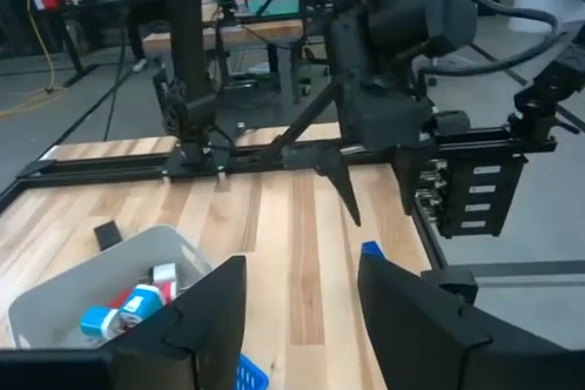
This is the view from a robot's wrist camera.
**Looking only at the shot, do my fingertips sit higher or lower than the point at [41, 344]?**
higher

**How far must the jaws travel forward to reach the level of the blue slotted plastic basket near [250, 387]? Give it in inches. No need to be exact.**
7 inches

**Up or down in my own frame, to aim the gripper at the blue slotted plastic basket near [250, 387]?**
down

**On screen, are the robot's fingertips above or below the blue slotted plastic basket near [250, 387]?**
above

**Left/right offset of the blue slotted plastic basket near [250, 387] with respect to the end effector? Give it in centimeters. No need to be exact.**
left by 3 centimeters

